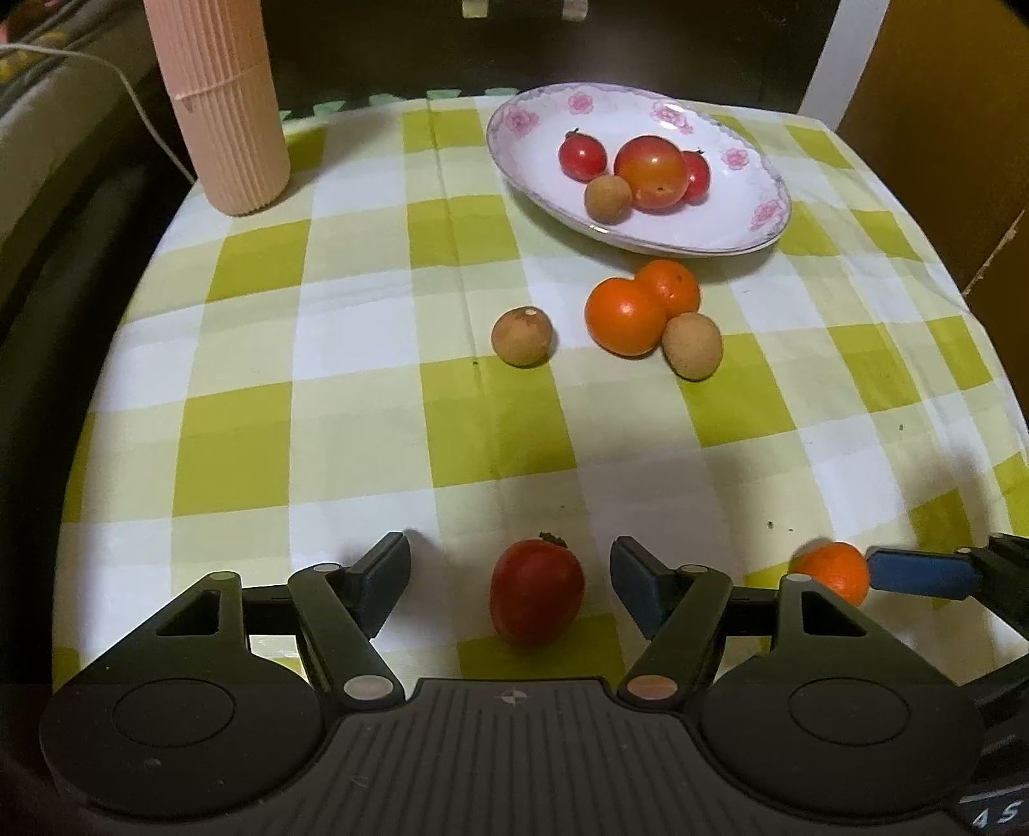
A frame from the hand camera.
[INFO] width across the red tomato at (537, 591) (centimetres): 3.1
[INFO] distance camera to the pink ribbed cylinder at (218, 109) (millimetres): 164
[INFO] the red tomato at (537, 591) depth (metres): 0.136
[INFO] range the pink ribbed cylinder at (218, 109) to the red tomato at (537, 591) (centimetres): 26.1
